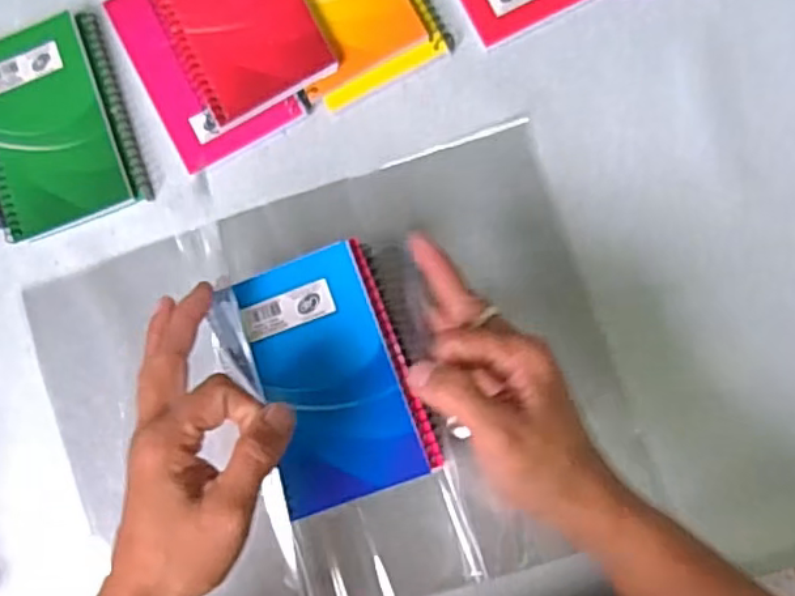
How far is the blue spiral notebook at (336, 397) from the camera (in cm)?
41.7
